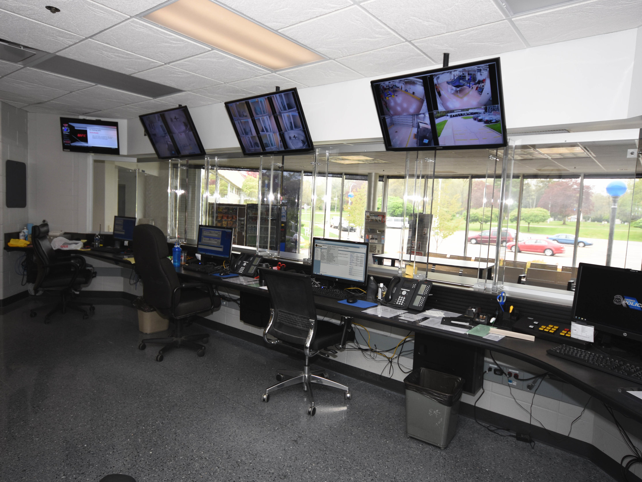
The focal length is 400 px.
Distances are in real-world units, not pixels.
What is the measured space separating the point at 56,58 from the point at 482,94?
11.5 feet

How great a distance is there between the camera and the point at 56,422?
2.65 meters

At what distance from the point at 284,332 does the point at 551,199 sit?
2.71m

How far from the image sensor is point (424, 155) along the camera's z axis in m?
3.63

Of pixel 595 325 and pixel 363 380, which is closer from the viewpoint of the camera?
pixel 595 325

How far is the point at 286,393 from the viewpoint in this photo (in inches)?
128

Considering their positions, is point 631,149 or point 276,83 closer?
point 631,149

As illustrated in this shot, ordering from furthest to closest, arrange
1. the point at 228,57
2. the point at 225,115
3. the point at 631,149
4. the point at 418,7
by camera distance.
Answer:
the point at 225,115
the point at 228,57
the point at 631,149
the point at 418,7

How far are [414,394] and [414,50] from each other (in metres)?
2.39

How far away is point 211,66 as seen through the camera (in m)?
3.38

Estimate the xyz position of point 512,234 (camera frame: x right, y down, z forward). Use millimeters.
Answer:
(1550, -52, 3262)

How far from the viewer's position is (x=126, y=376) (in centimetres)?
341

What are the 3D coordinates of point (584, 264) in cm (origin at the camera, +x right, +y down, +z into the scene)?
(159, 14, 244)

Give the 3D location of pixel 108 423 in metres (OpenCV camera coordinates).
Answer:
(-1.45, 1.24, 2.68)

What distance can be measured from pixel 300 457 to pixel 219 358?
176 centimetres

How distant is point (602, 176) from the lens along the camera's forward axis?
2.99m

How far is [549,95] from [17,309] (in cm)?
644

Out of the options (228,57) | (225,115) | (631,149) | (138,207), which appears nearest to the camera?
(631,149)

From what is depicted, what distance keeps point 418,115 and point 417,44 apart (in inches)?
20.1

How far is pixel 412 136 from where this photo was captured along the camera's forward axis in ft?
10.5

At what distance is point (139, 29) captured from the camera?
2.72 meters

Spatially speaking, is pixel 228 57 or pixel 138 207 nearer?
pixel 228 57

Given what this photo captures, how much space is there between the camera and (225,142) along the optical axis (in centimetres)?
477
